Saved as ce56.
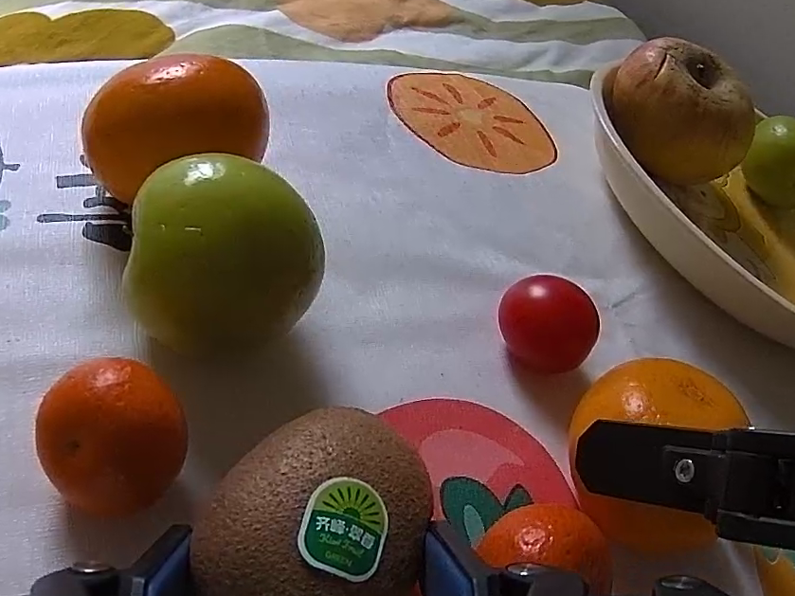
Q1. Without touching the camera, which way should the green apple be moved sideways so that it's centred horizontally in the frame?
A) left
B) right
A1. B

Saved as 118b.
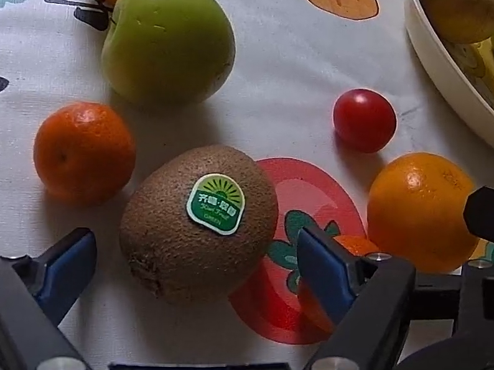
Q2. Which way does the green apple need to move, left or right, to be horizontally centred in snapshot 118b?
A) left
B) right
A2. B

